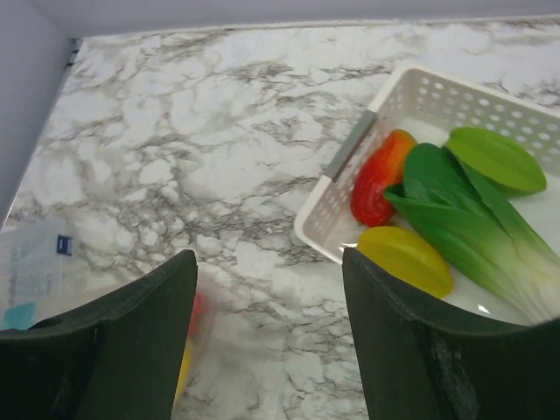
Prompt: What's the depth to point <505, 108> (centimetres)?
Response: 31 centimeters

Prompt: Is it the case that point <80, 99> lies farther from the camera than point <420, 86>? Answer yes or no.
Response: yes

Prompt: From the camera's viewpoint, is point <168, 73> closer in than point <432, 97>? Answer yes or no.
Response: no

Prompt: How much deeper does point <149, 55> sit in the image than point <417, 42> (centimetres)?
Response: 14 centimeters

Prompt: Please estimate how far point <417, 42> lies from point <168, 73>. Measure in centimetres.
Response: 38 centimeters

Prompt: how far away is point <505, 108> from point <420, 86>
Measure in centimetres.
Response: 8 centimeters

